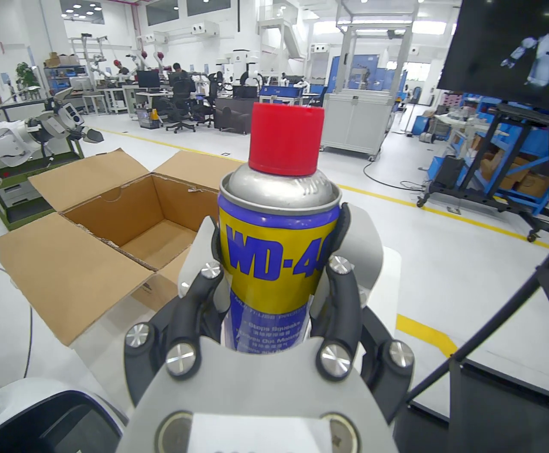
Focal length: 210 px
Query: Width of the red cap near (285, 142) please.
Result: The real width of the red cap near (285, 142) is roughly 0.030 m.
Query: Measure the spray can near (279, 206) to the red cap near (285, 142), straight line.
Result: distance from the spray can near (279, 206) to the red cap near (285, 142) is roughly 0.026 m
